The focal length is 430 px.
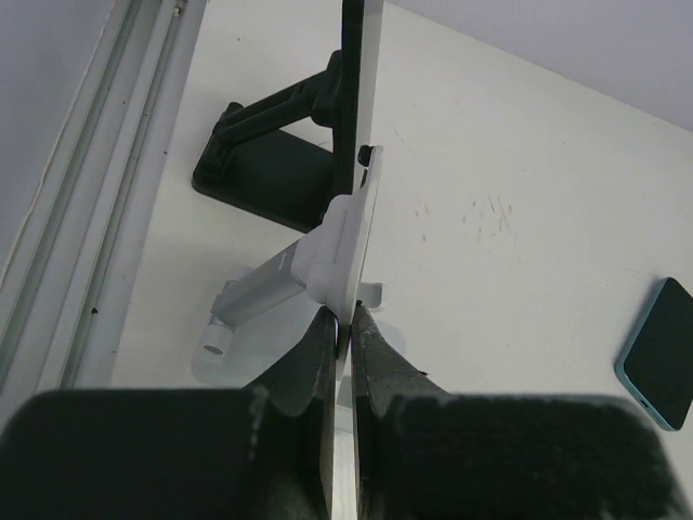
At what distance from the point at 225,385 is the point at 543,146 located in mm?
386

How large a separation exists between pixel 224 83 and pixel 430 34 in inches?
9.58

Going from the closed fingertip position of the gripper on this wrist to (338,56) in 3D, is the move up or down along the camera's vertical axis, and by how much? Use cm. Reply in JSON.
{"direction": "up", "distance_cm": 12.7}

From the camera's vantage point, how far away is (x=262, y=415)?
0.040 meters

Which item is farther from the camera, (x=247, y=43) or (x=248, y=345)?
(x=247, y=43)

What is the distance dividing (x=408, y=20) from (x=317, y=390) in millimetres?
461

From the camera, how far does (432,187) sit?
35.4 cm

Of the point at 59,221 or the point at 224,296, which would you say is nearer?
the point at 224,296

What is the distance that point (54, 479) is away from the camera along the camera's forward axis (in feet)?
0.099

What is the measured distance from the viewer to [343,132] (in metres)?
0.201

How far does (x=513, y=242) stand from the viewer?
365 millimetres

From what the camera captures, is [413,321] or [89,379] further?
[413,321]

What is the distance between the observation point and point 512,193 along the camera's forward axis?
1.280ft

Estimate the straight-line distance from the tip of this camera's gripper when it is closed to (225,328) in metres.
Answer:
0.093

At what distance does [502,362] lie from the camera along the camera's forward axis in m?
0.311

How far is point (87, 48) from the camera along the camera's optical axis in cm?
31.5

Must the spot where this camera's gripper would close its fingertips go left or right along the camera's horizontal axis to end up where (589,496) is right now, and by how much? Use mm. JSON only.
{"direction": "right", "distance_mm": 18}

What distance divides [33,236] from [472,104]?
1.257 feet

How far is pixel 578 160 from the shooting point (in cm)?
45.1

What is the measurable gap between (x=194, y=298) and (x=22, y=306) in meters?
0.093

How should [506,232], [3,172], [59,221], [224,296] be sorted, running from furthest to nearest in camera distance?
[506,232] → [59,221] → [3,172] → [224,296]

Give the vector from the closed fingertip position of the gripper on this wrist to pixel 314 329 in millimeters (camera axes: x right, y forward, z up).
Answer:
(-8, -30, -1)

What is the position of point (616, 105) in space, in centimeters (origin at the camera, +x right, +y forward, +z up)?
(33.9, 53.3, 20.4)

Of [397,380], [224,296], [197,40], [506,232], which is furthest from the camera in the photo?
[506,232]

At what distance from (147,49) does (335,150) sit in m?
0.214

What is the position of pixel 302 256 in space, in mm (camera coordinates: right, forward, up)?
(-16, 151, 4)

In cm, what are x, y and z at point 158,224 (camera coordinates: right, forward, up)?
(-11.6, 25.7, 2.5)
